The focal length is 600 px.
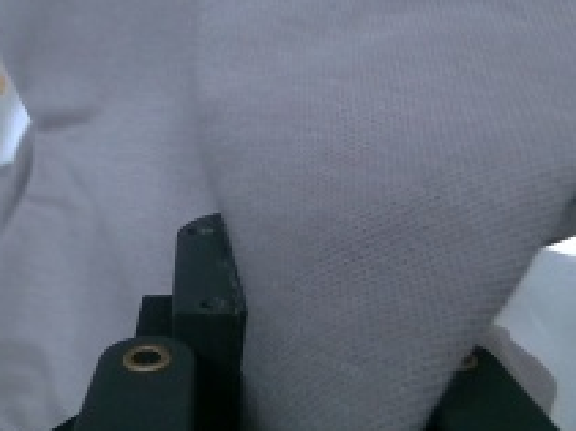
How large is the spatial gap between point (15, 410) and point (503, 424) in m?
0.184

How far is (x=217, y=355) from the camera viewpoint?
0.080 meters

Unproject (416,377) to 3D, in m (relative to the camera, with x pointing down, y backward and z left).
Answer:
(0.018, -0.068, -0.014)

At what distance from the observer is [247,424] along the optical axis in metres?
0.083

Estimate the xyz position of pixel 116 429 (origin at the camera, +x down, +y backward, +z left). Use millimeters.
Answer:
(22, -58, 17)

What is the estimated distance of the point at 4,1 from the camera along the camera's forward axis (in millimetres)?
189

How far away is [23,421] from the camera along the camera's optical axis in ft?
0.641

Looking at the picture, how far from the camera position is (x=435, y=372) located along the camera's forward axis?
0.222 feet

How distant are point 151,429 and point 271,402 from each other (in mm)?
23

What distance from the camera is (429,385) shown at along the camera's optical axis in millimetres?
67

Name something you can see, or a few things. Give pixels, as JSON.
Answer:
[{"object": "grey cloth", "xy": [348, 162]}]

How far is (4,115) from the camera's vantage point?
0.226 meters

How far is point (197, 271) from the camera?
88 mm
